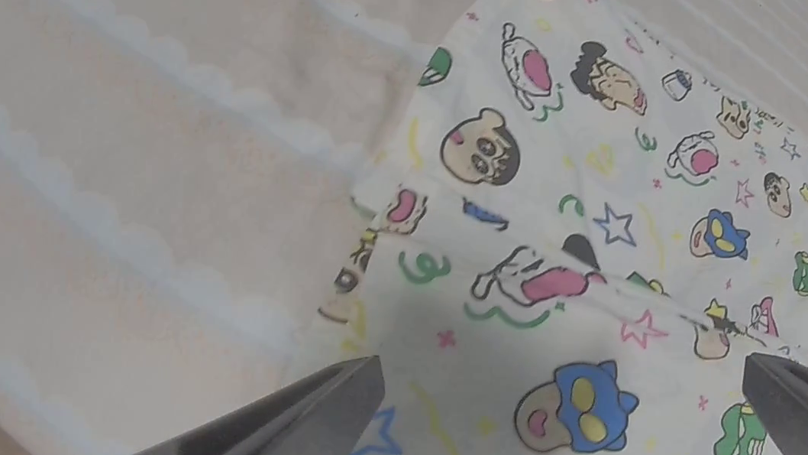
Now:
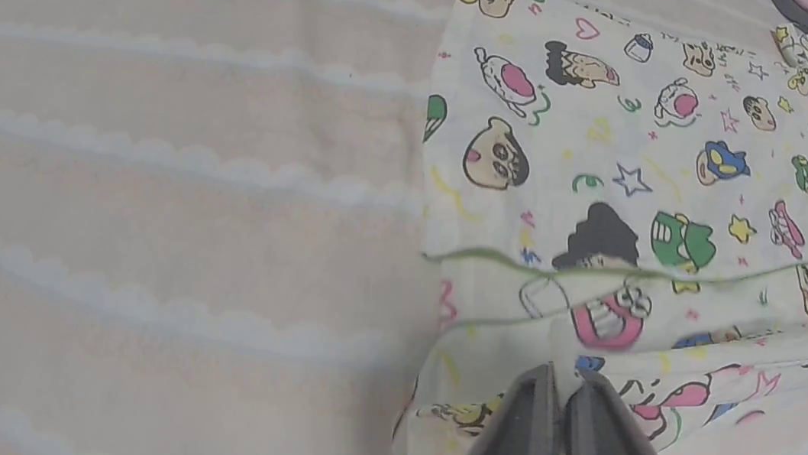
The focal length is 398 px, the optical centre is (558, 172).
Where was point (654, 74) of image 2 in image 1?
[682, 117]
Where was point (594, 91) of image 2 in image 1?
[613, 114]
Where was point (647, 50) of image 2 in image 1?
[684, 90]
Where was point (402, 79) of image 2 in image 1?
[408, 37]
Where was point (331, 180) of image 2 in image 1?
[289, 120]
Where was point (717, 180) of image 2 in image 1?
[710, 254]
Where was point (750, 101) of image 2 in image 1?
[772, 178]
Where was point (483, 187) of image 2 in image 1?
[454, 176]
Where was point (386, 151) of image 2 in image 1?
[361, 107]
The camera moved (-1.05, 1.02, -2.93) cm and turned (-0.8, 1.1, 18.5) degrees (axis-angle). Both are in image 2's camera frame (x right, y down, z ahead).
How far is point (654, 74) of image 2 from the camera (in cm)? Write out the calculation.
Same point in image 1: (682, 117)
Lens distortion: small
Corrected for the turn = (682, 117) rotated by (0.8, -1.1, -18.5) degrees = (649, 76)
Parallax in x = 649 - 654 = -5 px, too small to triangulate
Depth by eye: about 32.6 cm
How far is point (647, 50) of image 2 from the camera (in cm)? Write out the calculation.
Same point in image 1: (684, 90)
Lens distortion: small
Corrected for the turn = (684, 90) rotated by (0.8, -1.1, -18.5) degrees = (643, 50)
Parallax in x = 643 - 647 = -4 px, too small to triangulate
Depth by eye: about 34.0 cm
